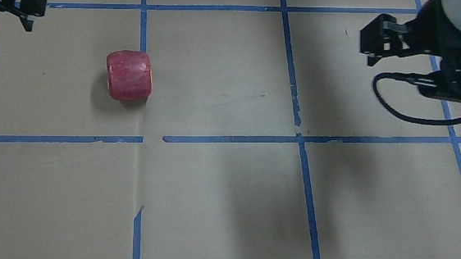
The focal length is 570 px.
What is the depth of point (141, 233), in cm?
78.6
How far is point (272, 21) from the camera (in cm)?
96.4
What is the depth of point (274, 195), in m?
0.820
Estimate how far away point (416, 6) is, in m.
0.995
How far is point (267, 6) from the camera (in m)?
0.985
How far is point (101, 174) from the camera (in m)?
0.822
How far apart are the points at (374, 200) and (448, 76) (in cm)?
34.4
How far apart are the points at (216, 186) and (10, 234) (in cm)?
29.2
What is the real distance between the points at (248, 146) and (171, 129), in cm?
11.7
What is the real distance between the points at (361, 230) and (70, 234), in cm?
40.3
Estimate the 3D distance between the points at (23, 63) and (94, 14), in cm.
14.2
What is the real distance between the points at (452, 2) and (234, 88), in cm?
42.6
